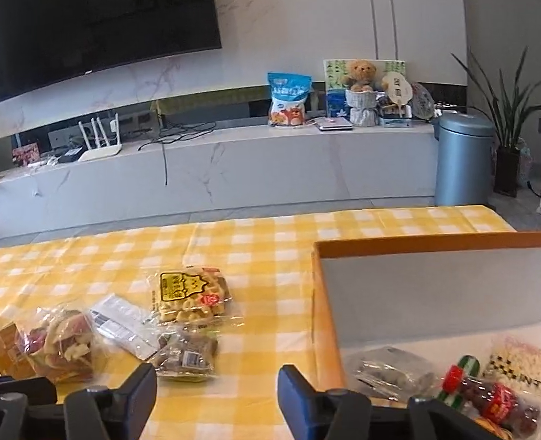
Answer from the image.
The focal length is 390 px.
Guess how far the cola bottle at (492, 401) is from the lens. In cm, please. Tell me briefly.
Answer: It's 24 cm away.
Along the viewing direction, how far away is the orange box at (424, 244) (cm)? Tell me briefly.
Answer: 31 cm or so.
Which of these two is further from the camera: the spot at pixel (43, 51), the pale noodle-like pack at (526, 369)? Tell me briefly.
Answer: Looks like the spot at pixel (43, 51).
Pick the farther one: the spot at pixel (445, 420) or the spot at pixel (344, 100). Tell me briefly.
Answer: The spot at pixel (344, 100), by depth.
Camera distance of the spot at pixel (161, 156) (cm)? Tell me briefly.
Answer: Its depth is about 155 cm.
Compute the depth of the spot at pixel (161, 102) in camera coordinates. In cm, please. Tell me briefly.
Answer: Around 172 cm.
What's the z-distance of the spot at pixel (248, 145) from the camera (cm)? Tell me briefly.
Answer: I'd estimate 156 cm.
